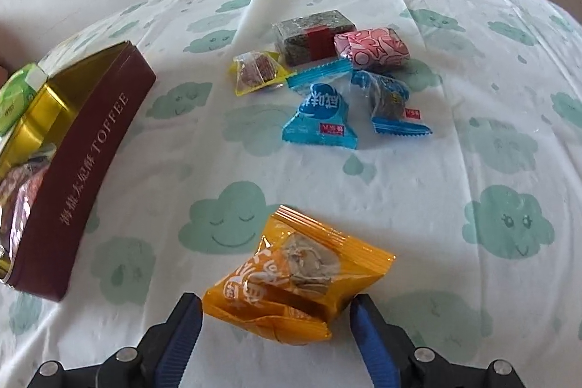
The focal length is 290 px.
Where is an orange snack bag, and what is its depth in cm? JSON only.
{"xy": [307, 268], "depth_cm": 10.9}
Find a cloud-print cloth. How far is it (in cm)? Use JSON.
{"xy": [514, 219], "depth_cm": 11.9}
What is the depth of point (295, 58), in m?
0.19
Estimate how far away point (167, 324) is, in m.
0.09
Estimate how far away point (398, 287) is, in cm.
12.4
